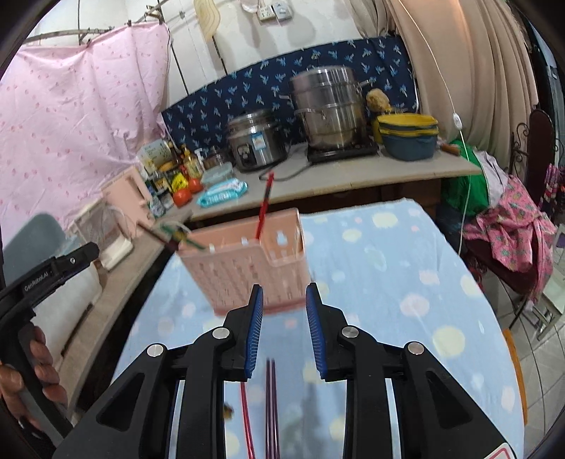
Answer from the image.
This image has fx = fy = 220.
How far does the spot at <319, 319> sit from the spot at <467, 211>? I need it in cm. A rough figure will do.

Best guess: 92 cm.

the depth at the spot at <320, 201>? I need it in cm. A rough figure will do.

Around 70 cm.

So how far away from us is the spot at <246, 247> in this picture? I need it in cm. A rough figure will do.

27 cm.

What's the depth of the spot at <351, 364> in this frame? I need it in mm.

Depth: 64 mm.

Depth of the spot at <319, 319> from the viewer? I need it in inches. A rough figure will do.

The camera is 3 in from the spot at <319, 319>.

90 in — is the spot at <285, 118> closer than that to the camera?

yes

